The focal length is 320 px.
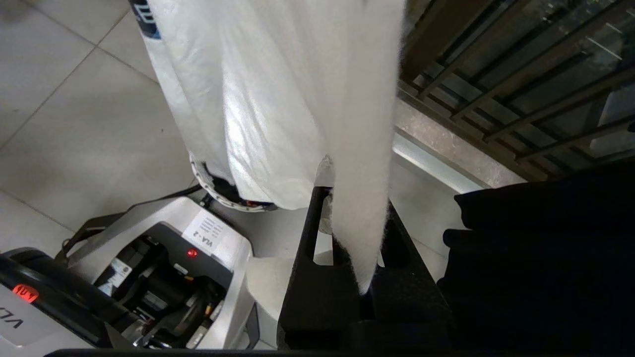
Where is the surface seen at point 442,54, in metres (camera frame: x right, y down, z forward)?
(0.336, -0.338, 0.861)

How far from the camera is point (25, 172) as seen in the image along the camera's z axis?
43.21 inches

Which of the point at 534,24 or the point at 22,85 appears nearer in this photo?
the point at 534,24

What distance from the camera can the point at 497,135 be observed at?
3.085ft

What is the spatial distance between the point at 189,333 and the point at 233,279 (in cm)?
20.9

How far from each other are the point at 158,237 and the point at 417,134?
81.5 cm

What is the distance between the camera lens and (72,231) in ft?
3.552

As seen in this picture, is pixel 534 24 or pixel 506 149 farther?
pixel 506 149

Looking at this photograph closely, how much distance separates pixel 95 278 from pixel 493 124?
1.193 metres

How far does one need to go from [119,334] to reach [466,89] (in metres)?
0.956

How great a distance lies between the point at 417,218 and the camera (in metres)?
1.160

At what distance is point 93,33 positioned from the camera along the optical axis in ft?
3.927

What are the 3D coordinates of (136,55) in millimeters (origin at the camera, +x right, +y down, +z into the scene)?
(-687, -467, 1203)

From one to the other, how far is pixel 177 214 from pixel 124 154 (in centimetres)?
43.1

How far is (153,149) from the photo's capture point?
1.166 meters

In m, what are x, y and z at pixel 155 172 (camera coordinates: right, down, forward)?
(-0.588, -0.023, 1.154)

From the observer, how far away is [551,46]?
67.3cm

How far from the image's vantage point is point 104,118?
1.160 metres

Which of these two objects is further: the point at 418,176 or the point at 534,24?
the point at 418,176

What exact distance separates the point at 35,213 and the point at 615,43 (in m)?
1.647

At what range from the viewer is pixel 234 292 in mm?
843
